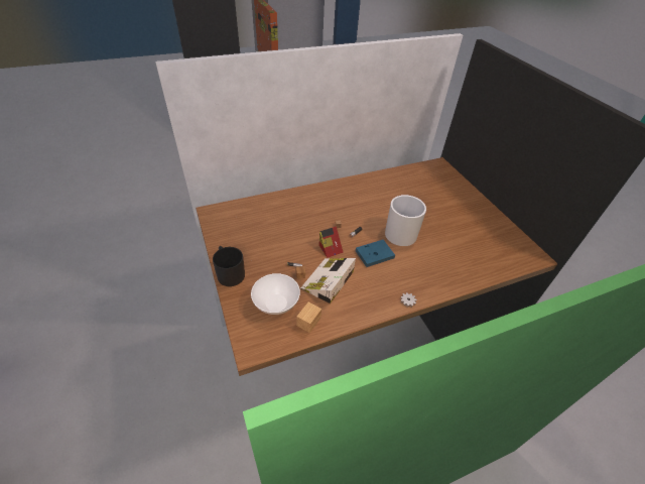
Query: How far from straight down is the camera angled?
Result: 45°.
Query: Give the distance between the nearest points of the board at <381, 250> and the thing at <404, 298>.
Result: 132 millimetres.
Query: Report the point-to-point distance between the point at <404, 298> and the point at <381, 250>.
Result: 184 millimetres.
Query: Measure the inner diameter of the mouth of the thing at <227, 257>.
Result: 78 millimetres.
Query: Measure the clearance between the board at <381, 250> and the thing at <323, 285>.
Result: 45 millimetres.
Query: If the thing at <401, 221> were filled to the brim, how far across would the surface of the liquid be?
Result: 99 millimetres.
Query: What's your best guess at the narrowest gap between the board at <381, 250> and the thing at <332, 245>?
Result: 38 millimetres.
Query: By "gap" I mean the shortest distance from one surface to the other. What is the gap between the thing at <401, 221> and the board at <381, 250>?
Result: 24 millimetres.
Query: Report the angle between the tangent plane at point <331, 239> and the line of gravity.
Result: 43°.
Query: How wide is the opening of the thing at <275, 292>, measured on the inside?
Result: 125 millimetres.
